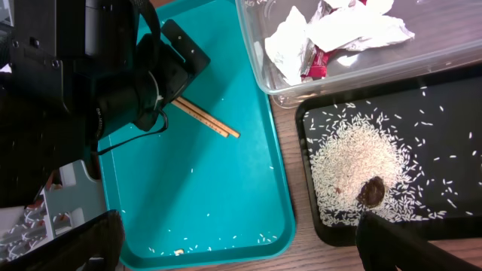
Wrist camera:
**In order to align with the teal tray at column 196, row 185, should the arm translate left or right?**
Left

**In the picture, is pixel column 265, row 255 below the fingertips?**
Yes

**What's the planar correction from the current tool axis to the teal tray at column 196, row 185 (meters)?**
Left 0.068 meters / down 0.162 meters

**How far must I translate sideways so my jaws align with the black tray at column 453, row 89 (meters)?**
Right 0.264 meters

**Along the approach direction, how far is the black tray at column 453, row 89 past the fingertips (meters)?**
Roughly 0.226 meters

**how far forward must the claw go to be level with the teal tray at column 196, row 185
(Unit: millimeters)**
Roughly 245 millimeters

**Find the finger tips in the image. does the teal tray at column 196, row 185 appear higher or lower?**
Higher

